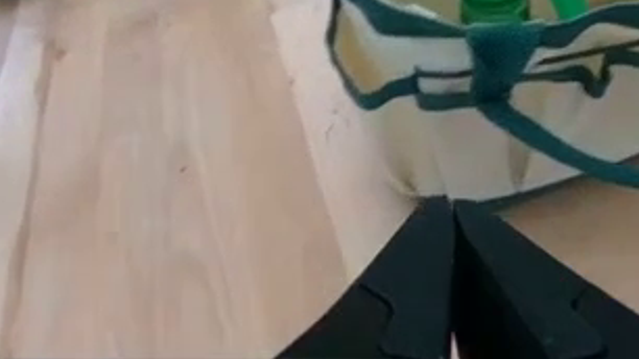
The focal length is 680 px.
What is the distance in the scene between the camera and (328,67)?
47.7cm

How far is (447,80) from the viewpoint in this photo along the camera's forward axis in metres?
0.27

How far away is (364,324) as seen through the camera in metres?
0.07

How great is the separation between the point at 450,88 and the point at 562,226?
114mm

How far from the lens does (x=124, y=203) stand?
447 mm

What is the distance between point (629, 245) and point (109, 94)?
1.277 feet

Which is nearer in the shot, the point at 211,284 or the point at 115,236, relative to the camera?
the point at 211,284

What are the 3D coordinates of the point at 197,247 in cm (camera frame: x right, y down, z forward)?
(-6.9, 3.8, 40.5)

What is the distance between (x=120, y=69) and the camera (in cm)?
54.9

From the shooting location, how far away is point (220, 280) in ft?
1.26

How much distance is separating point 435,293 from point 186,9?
54.8 cm

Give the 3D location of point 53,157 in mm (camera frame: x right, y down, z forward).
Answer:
(-189, -17, 501)

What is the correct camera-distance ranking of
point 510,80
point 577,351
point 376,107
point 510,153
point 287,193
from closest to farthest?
point 577,351
point 510,80
point 376,107
point 510,153
point 287,193

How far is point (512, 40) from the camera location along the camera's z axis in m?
0.23

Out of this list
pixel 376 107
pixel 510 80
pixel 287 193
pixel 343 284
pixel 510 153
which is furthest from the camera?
pixel 287 193

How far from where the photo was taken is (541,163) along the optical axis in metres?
0.33

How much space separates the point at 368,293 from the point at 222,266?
0.32 meters

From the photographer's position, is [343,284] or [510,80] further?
[343,284]

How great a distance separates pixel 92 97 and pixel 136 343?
9.22 inches

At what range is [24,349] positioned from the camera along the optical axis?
39.5cm

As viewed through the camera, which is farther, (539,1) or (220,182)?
(220,182)

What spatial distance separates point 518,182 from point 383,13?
0.13 meters

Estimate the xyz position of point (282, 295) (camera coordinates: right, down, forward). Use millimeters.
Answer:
(-18, 60, 366)
